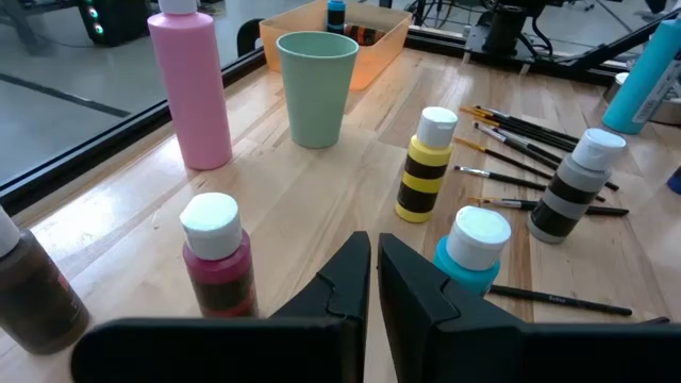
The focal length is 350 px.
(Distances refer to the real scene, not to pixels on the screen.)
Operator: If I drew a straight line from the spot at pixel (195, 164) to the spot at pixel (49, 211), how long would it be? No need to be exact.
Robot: The distance is about 122 mm.
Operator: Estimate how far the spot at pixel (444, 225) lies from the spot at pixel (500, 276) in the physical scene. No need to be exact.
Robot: Somewhere around 64 mm.
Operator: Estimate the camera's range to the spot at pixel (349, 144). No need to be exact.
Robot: 397 mm.
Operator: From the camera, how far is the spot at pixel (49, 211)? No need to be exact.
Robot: That's 284 mm.
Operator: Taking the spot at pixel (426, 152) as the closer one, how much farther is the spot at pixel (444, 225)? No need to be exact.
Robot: The spot at pixel (444, 225) is farther by 41 mm.
